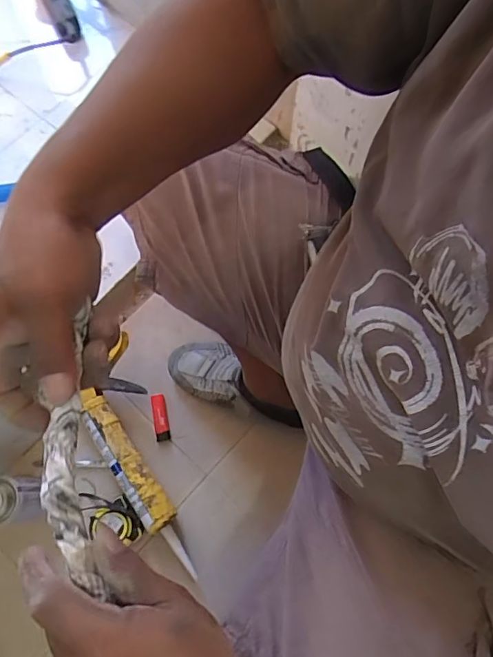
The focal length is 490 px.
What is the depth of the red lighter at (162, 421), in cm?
83.3
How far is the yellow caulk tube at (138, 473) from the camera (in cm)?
77.1
